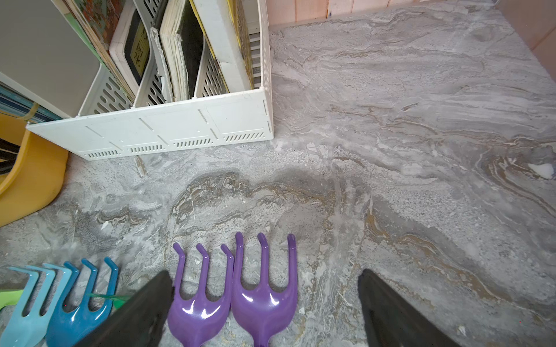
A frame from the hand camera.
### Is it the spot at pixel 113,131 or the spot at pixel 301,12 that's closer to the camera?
Looks like the spot at pixel 113,131.

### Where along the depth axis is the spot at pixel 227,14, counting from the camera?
Maybe 205 millimeters.

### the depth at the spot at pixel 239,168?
It's about 290 millimeters away.

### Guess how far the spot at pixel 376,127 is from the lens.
The spot at pixel 376,127 sits about 279 millimeters away.

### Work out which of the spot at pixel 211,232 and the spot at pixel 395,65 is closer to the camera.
The spot at pixel 211,232, by the look of it.

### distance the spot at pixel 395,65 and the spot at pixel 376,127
roughly 124 millimeters

